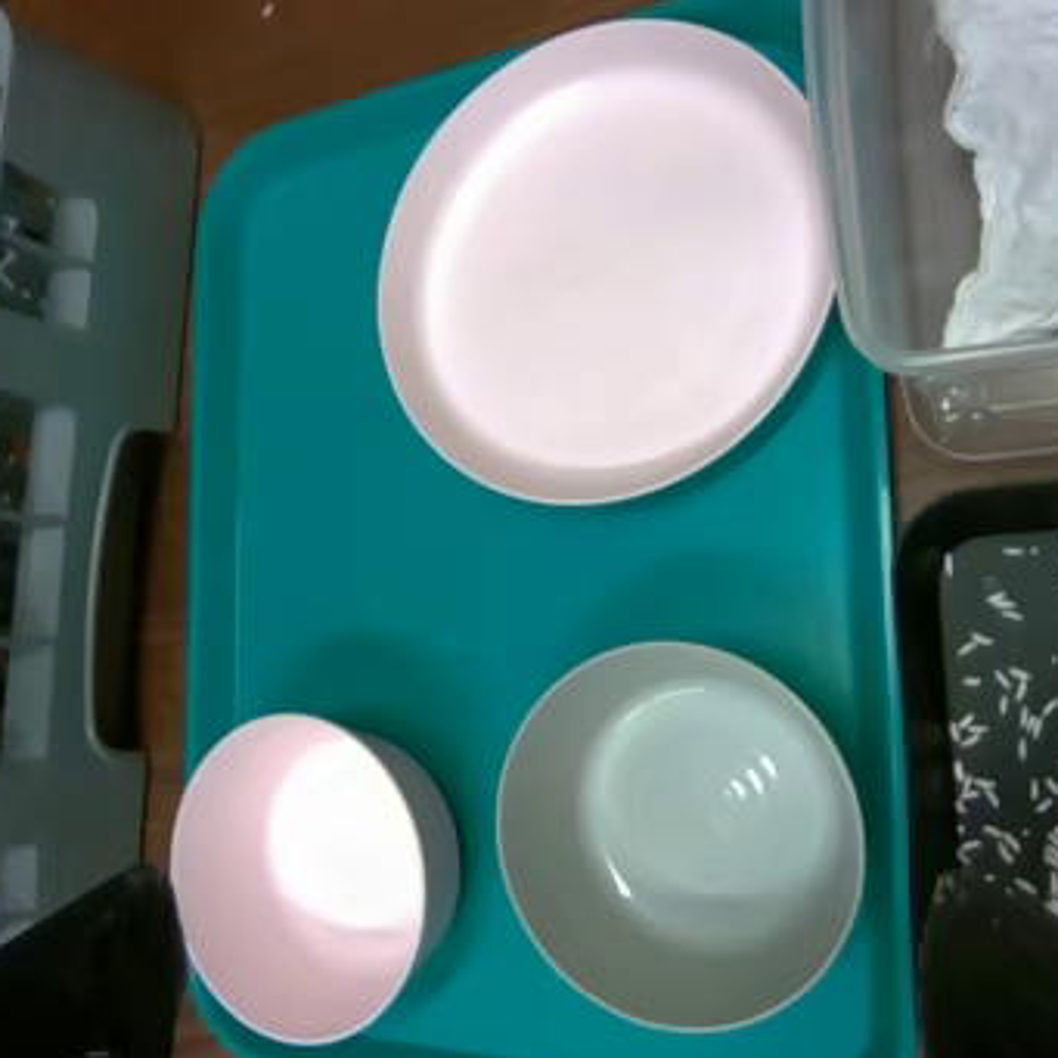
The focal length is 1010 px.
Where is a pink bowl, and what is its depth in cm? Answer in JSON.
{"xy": [318, 842], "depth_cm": 41.8}
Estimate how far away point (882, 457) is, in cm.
33.2
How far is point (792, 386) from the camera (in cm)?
36.0
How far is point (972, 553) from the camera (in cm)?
32.9
